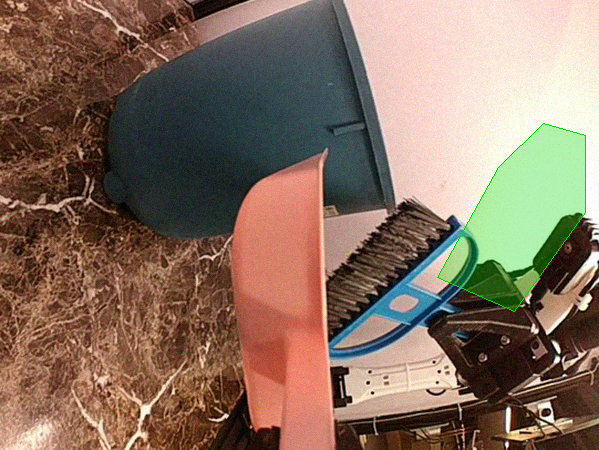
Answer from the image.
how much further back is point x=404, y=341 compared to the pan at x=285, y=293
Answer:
644 mm
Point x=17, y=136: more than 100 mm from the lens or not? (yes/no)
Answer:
yes
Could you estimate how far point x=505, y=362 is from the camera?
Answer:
235 mm
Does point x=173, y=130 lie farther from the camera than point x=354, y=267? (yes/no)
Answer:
yes
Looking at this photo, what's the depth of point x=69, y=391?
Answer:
250 mm
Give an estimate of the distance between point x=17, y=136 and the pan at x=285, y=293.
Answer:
280 mm
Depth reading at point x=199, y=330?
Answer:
482 mm
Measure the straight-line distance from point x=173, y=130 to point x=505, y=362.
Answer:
330 mm
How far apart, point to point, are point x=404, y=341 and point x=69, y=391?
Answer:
674 mm
